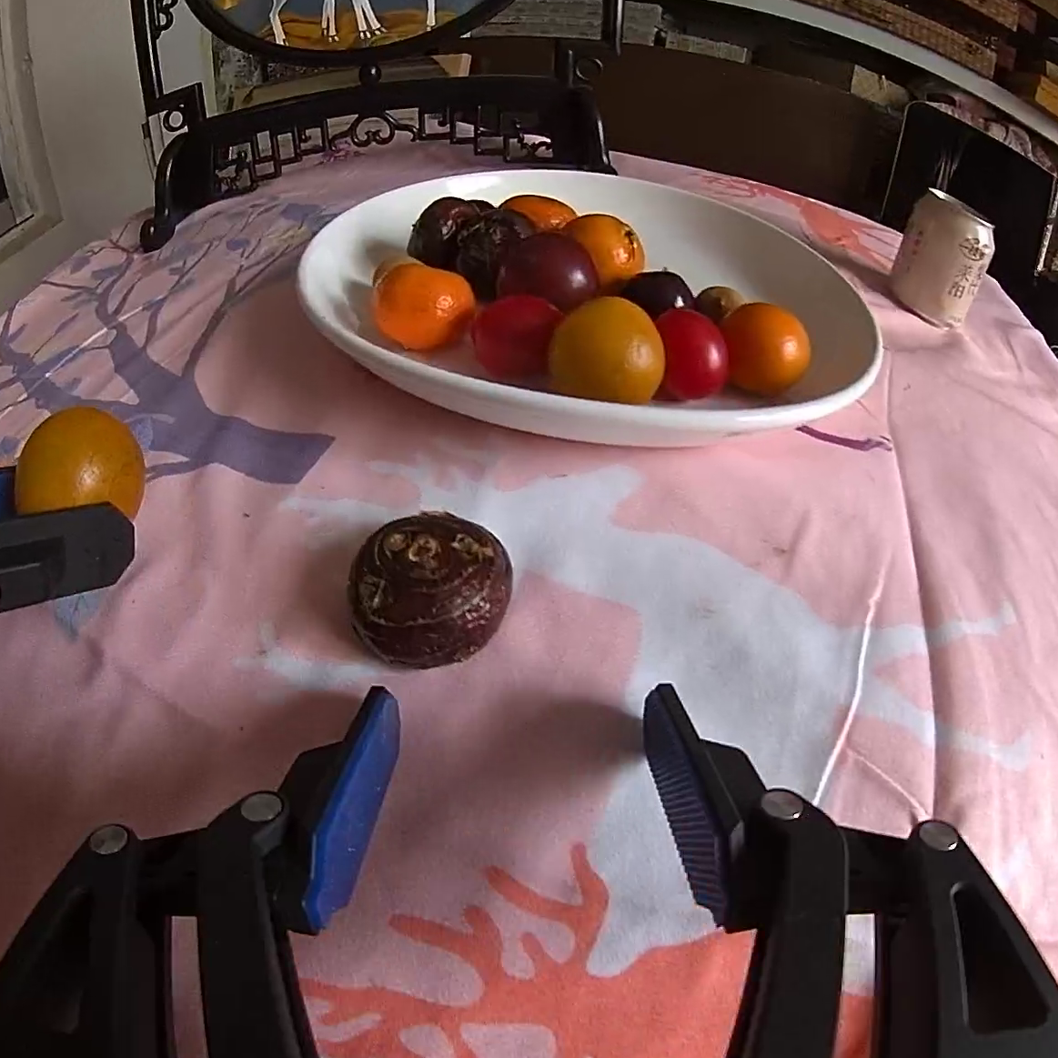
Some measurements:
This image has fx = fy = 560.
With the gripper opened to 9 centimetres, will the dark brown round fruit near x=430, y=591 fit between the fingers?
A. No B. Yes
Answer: B
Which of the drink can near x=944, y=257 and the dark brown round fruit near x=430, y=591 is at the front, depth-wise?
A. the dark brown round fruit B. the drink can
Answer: A
